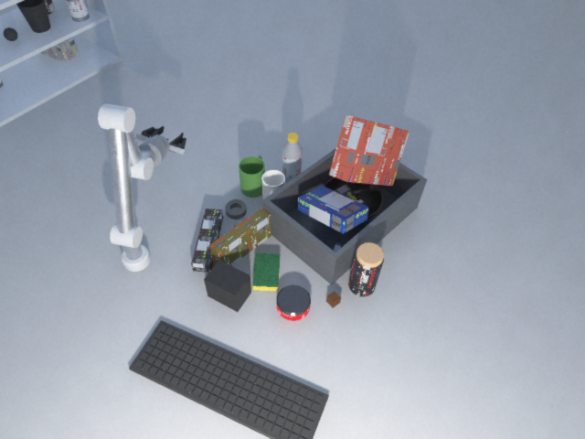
extra depth of the point at <406, 202> over the point at <154, 365> (cm)	22.5
the sponge located at <266, 272> distance to camera (cm)	119.1
deeper object, the point at <264, 183> vs the point at <146, 348>	point at <264, 183>
